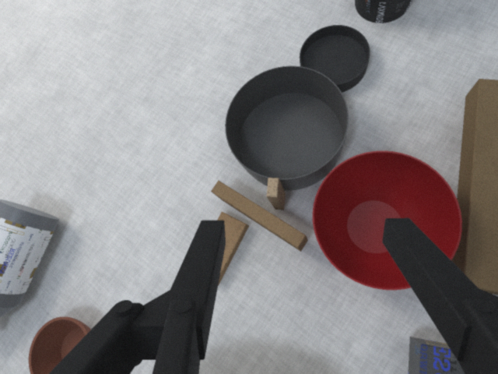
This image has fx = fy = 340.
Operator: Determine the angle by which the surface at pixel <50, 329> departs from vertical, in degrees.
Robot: 20 degrees
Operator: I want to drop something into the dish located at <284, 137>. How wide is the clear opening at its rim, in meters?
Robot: 0.123 m
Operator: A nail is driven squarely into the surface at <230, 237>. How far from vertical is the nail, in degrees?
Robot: 0 degrees
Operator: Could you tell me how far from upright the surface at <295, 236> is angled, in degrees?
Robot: 90 degrees
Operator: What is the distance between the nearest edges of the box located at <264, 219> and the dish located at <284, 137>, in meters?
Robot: 0.024 m
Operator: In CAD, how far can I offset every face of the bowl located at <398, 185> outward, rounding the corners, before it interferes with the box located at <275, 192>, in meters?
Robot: 0.034 m
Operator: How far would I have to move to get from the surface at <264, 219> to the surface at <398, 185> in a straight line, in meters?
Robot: 0.137 m
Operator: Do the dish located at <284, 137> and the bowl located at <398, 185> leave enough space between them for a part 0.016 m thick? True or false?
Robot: false
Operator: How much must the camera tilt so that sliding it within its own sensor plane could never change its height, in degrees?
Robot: 19 degrees
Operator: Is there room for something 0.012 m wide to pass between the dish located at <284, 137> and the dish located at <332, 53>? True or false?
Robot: false
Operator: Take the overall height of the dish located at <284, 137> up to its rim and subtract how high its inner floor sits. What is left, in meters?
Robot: 0.050 m
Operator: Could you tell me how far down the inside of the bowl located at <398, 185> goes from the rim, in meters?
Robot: 0.056 m
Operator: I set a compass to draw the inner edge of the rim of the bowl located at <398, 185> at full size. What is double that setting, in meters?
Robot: 0.118 m
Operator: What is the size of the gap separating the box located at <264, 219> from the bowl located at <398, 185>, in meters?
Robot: 0.009 m
